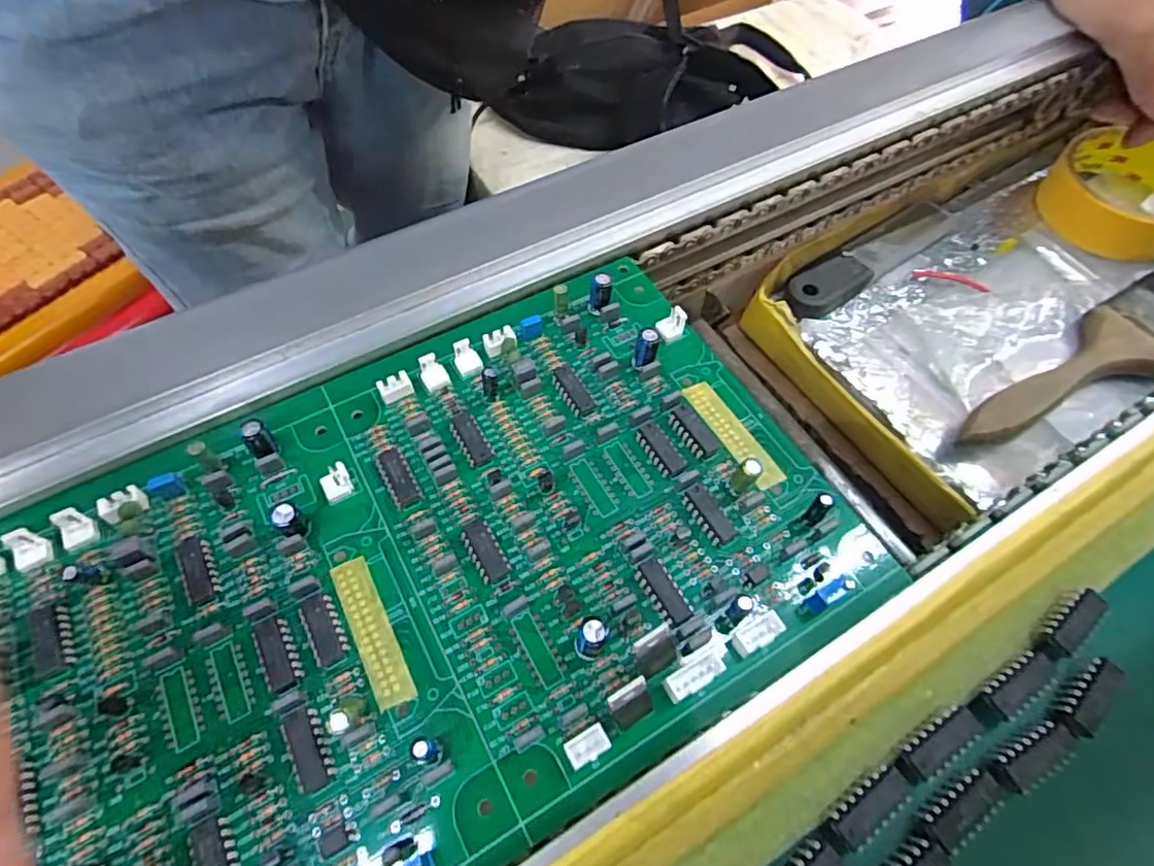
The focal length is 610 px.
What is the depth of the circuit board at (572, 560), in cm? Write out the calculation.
Endpoints: (236, 575), (913, 579)
Actual size ≈ 20.6 cm
Apparent size = √((913 - 236)² + (579 - 575)²) = 677 px
Distance from the camera = focal length × actual size / apparent size = 610 × 20.6 / 677 = 18.6 cm
